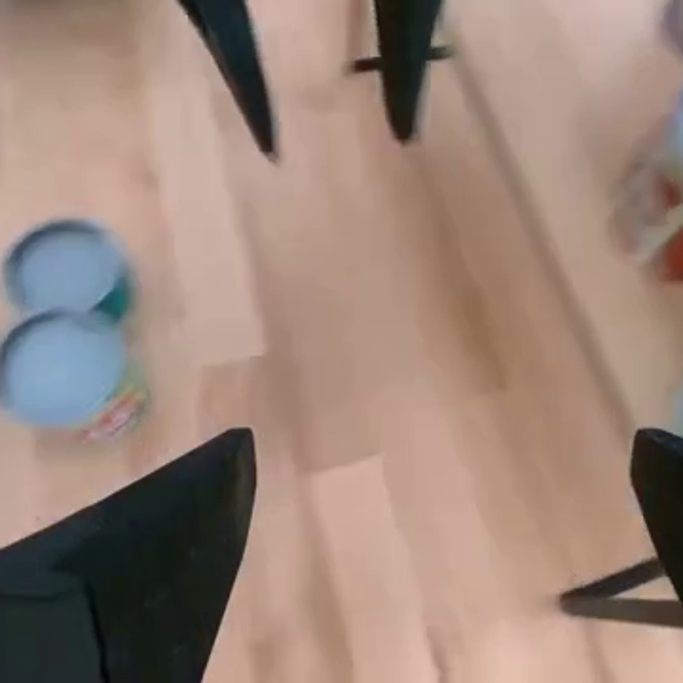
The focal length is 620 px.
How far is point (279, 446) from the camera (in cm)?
36.0
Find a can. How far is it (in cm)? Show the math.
Pixel: (65, 380)
Edge pixels: (55, 429), (88, 314)
Apparent size = sqrt((88 - 55)**2 + (429 - 314)**2) = 120 px
Actual size ~ 6.0 cm
Depth = focal length * actual size / apparent size = 620 * 6.0 / 120 = 31.0 cm
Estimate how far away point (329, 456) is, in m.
0.361
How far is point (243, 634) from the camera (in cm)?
32.3
